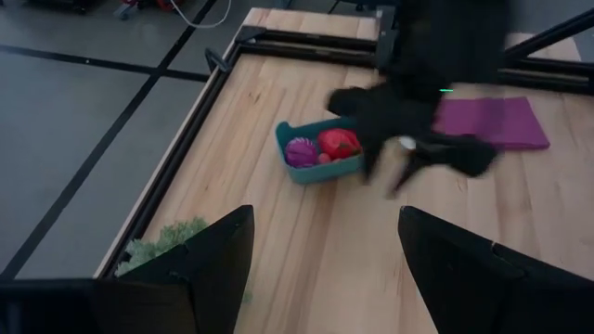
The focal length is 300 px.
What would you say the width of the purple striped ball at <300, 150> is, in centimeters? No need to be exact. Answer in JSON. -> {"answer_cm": 5}
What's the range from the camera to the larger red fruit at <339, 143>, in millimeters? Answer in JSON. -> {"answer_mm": 480}
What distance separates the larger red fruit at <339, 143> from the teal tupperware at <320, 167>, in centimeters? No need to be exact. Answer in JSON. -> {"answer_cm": 6}
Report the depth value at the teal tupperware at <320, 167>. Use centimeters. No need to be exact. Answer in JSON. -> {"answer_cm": 45}
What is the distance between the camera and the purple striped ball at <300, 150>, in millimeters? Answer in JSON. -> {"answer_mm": 474}
